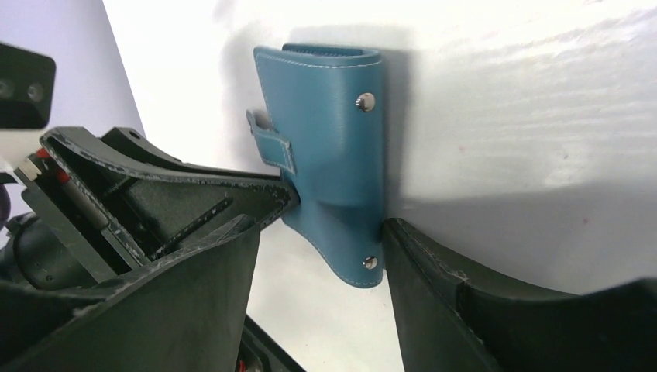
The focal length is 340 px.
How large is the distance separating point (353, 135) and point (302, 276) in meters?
0.147

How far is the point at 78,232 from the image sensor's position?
160 millimetres

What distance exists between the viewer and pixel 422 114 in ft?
0.406

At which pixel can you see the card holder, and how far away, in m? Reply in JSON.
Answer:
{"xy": [333, 155], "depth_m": 0.139}

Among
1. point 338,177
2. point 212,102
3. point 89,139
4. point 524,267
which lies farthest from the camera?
point 212,102

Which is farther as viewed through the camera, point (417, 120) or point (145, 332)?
point (417, 120)

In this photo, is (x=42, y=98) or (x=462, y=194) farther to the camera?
(x=42, y=98)

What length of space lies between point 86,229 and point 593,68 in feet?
0.682

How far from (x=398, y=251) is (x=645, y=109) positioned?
7.9cm

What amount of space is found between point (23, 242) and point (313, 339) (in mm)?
199

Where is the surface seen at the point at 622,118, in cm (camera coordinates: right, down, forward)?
(7.2, -1.6, 8.0)

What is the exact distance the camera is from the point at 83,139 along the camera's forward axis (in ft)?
0.550

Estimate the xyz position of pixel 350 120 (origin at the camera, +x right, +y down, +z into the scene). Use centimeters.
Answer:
(0.9, -2.4, 12.8)

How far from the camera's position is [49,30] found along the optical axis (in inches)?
22.11

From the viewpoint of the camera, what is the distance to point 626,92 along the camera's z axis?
0.078m

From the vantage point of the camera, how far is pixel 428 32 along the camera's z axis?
0.369ft

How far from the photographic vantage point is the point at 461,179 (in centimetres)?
11.9

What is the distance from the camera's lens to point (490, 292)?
0.066 meters
